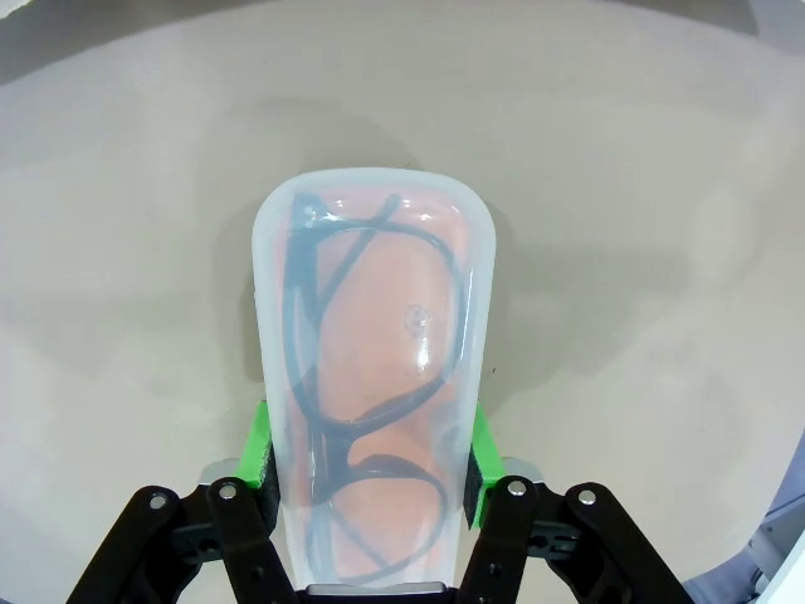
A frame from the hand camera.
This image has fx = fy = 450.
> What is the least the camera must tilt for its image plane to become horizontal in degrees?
around 19°
